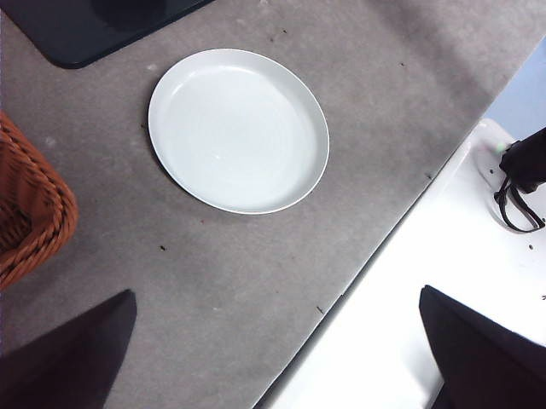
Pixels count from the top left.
The wicker basket at (x=38, y=209) stays put; if you carried the plate at (x=240, y=128) there, would you move it right or left across the image? left
Compared to the plate at (x=240, y=128), is the wicker basket at (x=38, y=209) down or up on screen? down
Is the plate at (x=240, y=128) less than 110 mm in width? (yes/no) No
